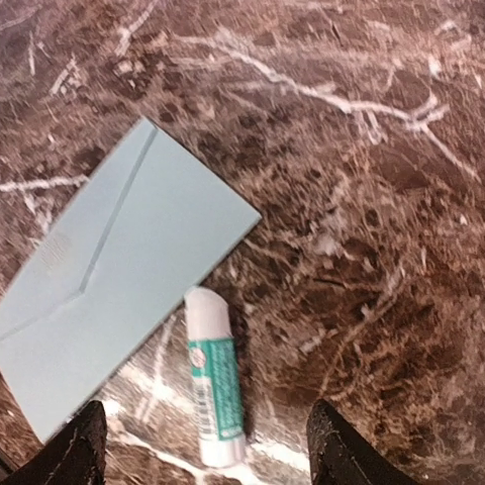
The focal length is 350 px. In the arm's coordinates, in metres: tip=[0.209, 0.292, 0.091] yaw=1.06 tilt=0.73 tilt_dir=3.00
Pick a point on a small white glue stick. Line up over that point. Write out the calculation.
Small white glue stick: at (211, 349)
Spot straight below the gripper: (256, 376)
Error right in the picture ≈ -0.018 m
Error up in the picture ≈ 0.016 m
Picture right, in the arm's axes = (cos(yaw), sin(yaw)) = (cos(1.06), sin(1.06)) = (0.489, 0.872)
Picture up, in the arm's axes = (-sin(yaw), cos(yaw)) = (-0.872, 0.489)
Move = error right × picture right + error up × picture up = -0.018 × (0.489, 0.872) + 0.016 × (-0.872, 0.489) = (-0.023, -0.008) m
Goal = tip + move = (0.209, 0.292) + (-0.023, -0.008) = (0.186, 0.284) m
Distance to move = √((-0.023)² + (-0.008)²) = 0.024 m
Lined up before the move (within 0.02 m)? 0.024 ≥ 0.02, so no
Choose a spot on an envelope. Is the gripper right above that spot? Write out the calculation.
Envelope: at (153, 219)
Spot straight below the gripper: (256, 376)
Error right in the picture ≈ -0.060 m
Error up in the picture ≈ 0.089 m
Picture right, in the arm's axes = (cos(yaw), sin(yaw)) = (cos(1.06), sin(1.06)) = (0.489, 0.872)
Picture up, in the arm's axes = (-sin(yaw), cos(yaw)) = (-0.872, 0.489)
Move = error right × picture right + error up × picture up = -0.060 × (0.489, 0.872) + 0.089 × (-0.872, 0.489) = (-0.107, -0.009) m
Goal = tip + move = (0.209, 0.292) + (-0.107, -0.009) = (0.102, 0.283) m
Distance to move = √((-0.107)² + (-0.009)²) = 0.107 m
Lined up (within 0.02 m)? 0.107 ≥ 0.02, so no
